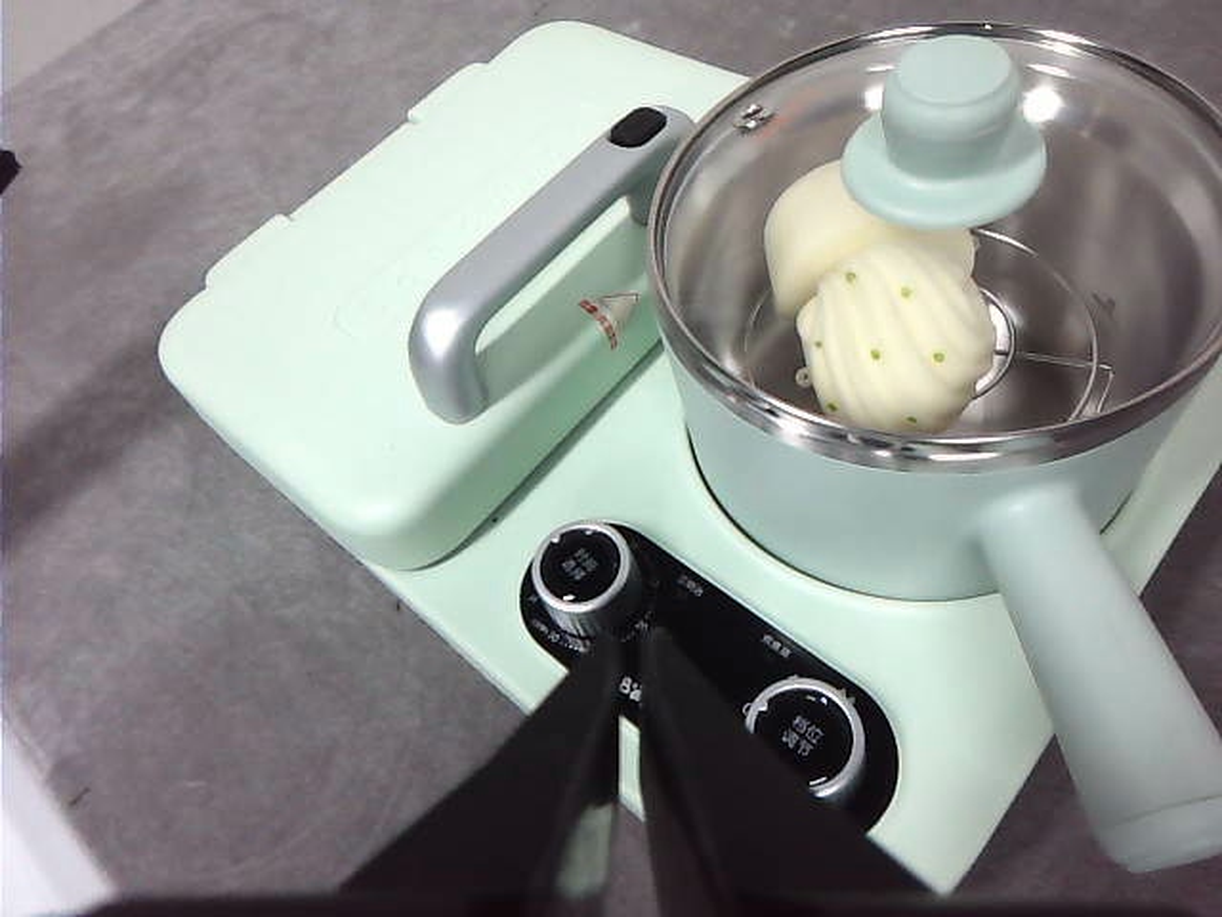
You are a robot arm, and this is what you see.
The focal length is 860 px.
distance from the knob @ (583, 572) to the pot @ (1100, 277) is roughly 7 inches
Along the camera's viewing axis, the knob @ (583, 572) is 11 inches out.
